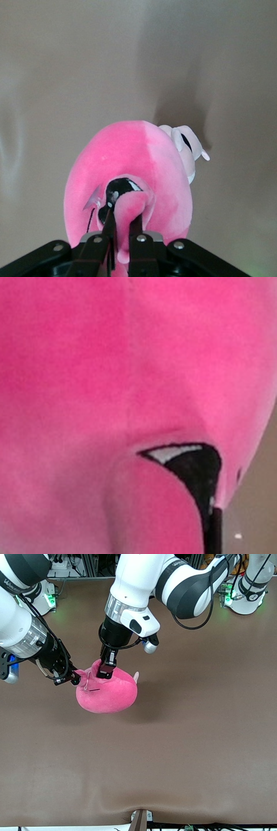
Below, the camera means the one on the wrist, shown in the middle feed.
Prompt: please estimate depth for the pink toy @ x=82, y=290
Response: 0.147 meters

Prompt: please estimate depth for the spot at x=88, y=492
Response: 0.150 meters

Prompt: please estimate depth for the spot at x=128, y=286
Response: 0.147 meters

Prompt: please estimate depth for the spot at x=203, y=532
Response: 0.139 meters

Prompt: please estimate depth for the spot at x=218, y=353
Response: 0.154 meters

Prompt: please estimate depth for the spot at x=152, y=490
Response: 0.129 meters

